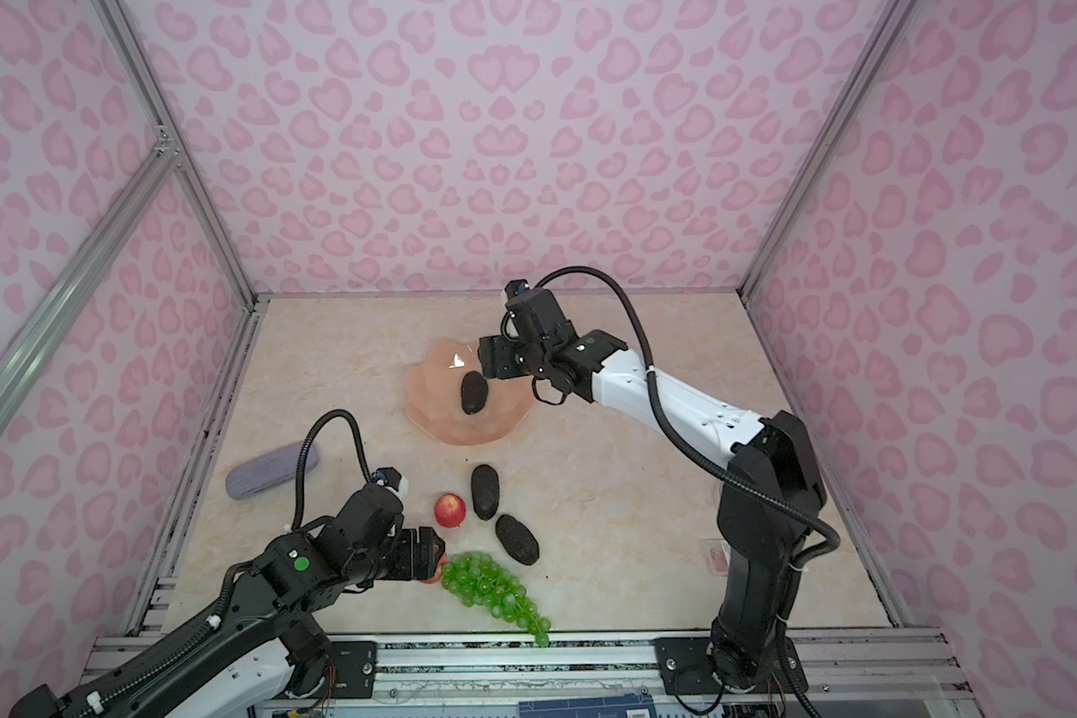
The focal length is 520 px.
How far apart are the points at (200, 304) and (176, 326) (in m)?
0.10
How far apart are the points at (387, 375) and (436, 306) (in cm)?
22.0
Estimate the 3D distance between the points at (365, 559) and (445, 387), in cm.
43.2
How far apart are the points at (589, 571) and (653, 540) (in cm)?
12.6
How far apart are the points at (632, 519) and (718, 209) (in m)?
0.66
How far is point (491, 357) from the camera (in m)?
0.81
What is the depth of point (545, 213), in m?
1.10
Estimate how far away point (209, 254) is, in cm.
112.0
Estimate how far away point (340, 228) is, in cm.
113.2
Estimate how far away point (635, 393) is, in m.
0.58
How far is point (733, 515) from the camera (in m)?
0.51
